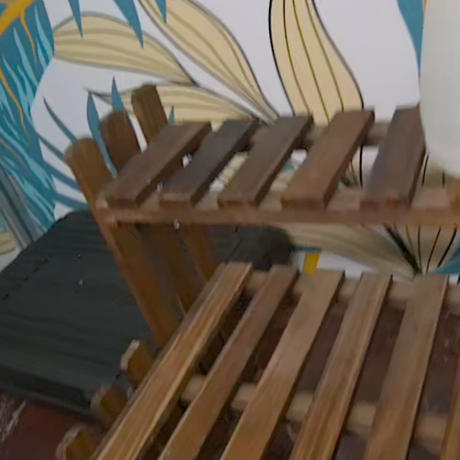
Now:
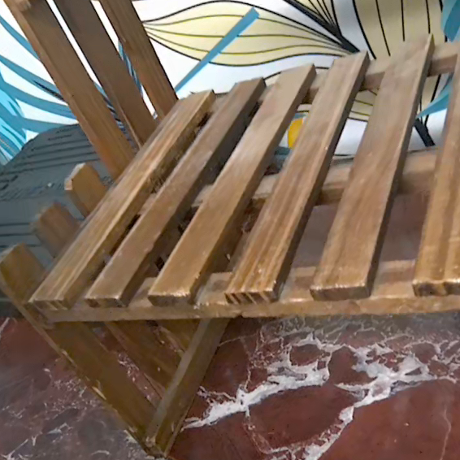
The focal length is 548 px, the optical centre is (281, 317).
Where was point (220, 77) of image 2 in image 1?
hidden
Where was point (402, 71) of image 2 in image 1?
[421, 314]
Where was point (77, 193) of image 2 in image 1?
[131, 370]
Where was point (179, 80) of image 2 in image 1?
hidden
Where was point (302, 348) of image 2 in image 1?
out of view
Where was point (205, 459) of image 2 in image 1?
out of view
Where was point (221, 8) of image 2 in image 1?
hidden
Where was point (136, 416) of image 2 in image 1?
out of view
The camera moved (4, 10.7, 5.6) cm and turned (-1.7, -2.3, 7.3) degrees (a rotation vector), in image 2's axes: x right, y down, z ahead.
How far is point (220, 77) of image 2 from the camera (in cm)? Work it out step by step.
In image 1: hidden, so can't triangulate
Estimated depth: about 62.1 cm
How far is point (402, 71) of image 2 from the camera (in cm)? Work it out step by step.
In image 1: (421, 314)
Lens distortion: small, but non-square pixels can throw off triangulation
Estimated depth: about 32.1 cm
